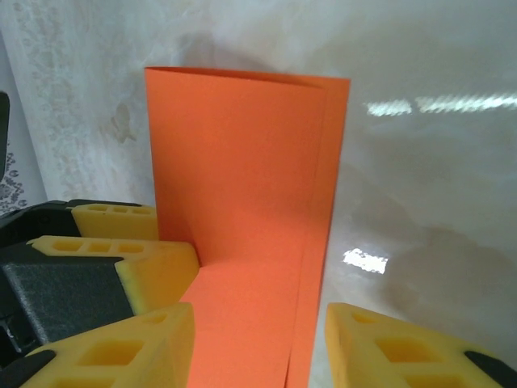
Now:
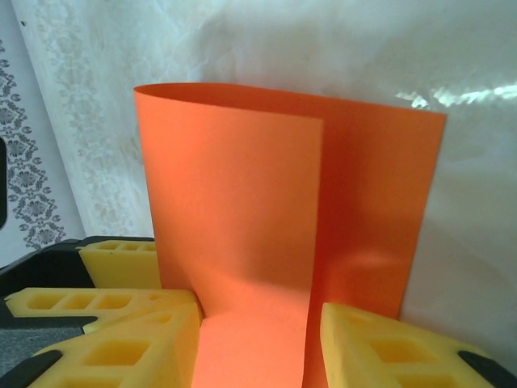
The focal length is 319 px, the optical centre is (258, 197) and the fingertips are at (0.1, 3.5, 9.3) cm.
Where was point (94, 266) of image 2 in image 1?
[86, 224]
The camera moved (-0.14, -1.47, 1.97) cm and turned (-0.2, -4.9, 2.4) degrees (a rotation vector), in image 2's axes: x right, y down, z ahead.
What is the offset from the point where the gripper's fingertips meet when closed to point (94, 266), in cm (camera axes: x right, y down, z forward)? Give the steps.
In image 1: (86, 224)
Lens distortion: small
Without the rotation = (86, 224) rotated by (0.2, 4.9, -2.4) degrees = (121, 228)
Parallax in y = 228 - 266 = -38 px
Pixels from centre = 228 - 197 = 31 px
Depth = (focal length · move down - pixels from centre · move ahead) / parallax = (319 · (-1.47) - 31 · 1.97) / (-38) = (-468.93 - 61.07) / (-38) = -530 / (-38) = 13.9 cm
Right of the camera ≈ -7.3 cm
Down from the camera ≈ 3.0 cm
Offset = (right, down, depth) - fingertips = (-7.3, 3.0, 13.9) - (0.1, 3.5, 9.3) = (-7.4, -0.5, 4.6) cm
Between the fingers? no
